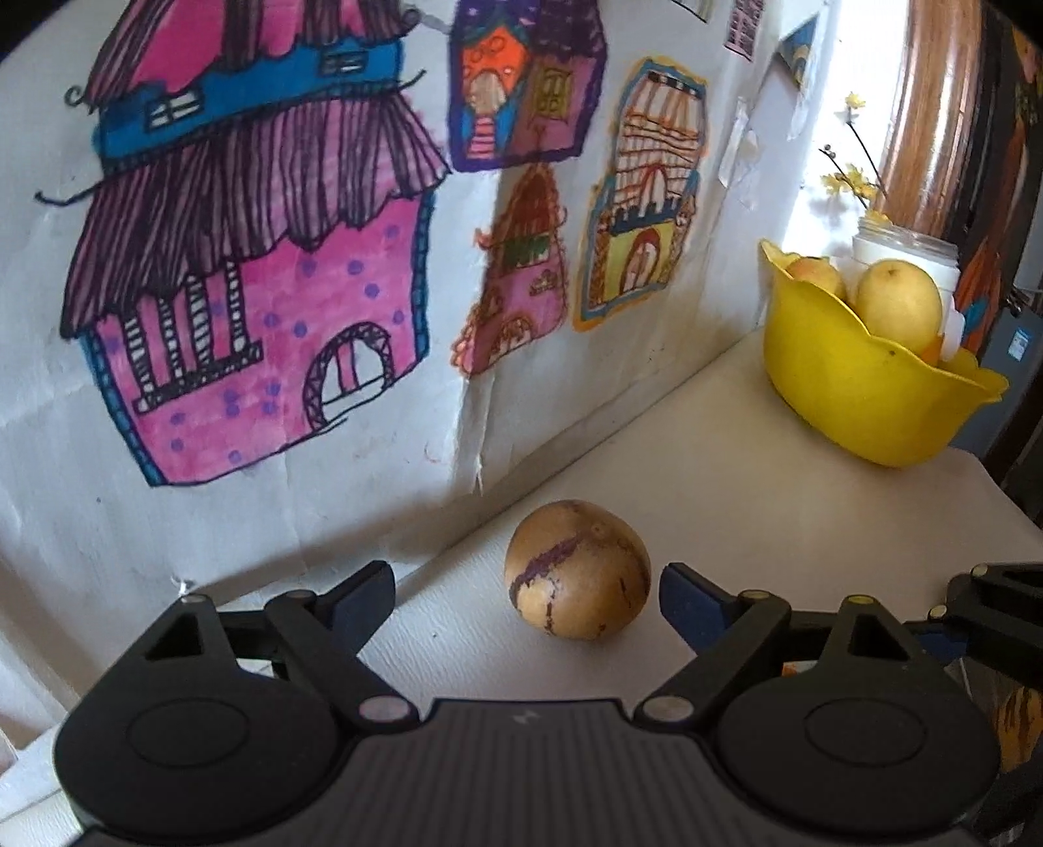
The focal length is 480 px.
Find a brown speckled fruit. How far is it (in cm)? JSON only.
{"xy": [577, 571], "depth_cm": 14.1}
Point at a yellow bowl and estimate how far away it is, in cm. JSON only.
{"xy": [874, 398], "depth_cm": 23.5}
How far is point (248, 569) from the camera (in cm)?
9.8
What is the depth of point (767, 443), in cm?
27.8
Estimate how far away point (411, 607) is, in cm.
15.8
